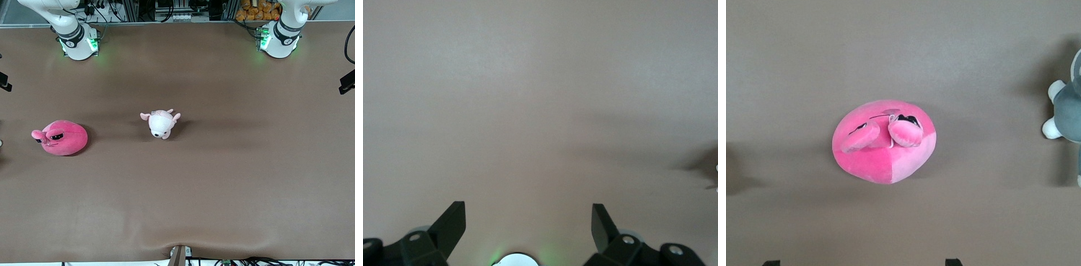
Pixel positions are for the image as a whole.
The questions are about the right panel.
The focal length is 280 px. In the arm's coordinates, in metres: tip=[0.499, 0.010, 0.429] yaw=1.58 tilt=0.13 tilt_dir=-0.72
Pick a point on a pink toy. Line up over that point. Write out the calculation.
Pink toy: at (885, 141)
Where the gripper would land: (888, 163)
Gap right in the image ≈ -0.005 m
Gap up in the image ≈ 0.037 m
Image right, in the arm's axes = (cos(yaw), sin(yaw)) = (cos(1.58), sin(1.58)) = (-0.009, 1.000)
Image up, in the arm's axes = (-sin(yaw), cos(yaw)) = (-1.000, -0.009)
Move = gap right · image right + gap up · image up = -0.005 · (-0.009, 1.000) + 0.037 · (-1.000, -0.009) = (-0.037, -0.005) m
New position = tip + move = (0.499, 0.010) + (-0.037, -0.005) = (0.462, 0.005) m
Length of the move = √((-0.037)² + (-0.005)²) = 0.037 m
Lined up before the move (within 0.02 m)? 0.037 ≥ 0.02, so no
